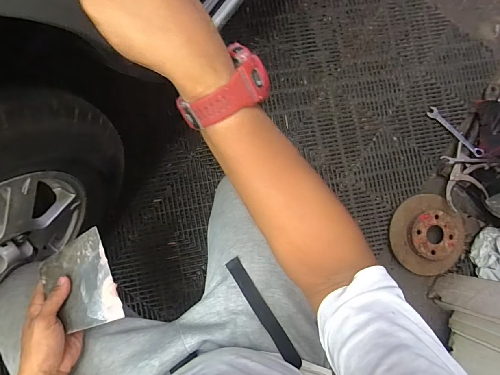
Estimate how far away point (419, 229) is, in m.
0.887
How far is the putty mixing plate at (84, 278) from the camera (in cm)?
46.7
